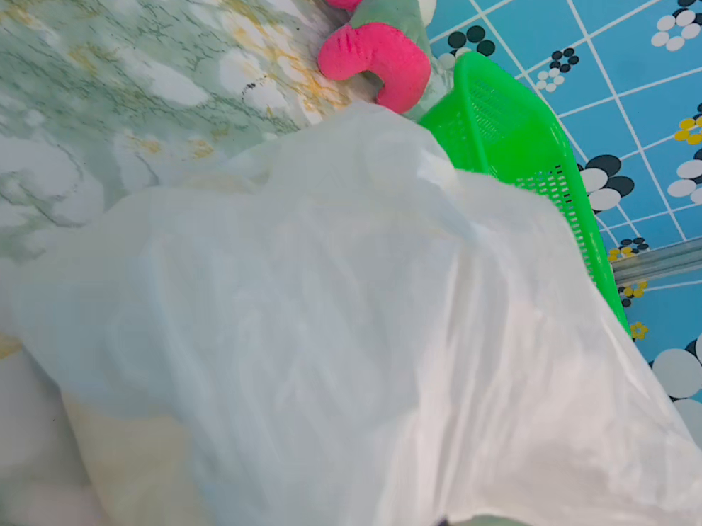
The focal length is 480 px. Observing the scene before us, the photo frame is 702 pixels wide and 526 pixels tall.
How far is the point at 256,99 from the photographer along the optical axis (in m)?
0.342

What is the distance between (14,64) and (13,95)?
0.67 inches

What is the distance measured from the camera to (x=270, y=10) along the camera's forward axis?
374 millimetres

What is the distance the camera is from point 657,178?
0.731 metres

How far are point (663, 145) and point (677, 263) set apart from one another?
270mm

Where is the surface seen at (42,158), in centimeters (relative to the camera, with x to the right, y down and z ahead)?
(-14.9, -4.9, 23.6)

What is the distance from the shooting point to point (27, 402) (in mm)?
218

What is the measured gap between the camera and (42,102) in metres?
0.240

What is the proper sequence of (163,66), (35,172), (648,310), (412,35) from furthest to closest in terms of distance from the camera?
1. (648,310)
2. (412,35)
3. (163,66)
4. (35,172)

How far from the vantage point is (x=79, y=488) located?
22.7 cm

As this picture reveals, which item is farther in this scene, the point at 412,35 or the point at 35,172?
the point at 412,35

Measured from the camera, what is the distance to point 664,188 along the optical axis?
748 mm

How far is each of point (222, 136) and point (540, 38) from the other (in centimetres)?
46.2

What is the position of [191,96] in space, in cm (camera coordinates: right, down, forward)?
(-10.2, -10.2, 30.3)

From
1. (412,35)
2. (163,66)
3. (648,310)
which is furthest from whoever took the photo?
(648,310)

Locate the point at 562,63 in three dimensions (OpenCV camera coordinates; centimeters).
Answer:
(28.7, -25.1, 59.4)

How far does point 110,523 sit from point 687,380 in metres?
0.872

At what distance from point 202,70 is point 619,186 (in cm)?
71.0

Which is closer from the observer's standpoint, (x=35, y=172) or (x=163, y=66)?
(x=35, y=172)

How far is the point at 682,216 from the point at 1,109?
0.933 metres

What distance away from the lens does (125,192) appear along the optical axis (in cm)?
26.3

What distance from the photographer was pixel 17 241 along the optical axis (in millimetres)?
224
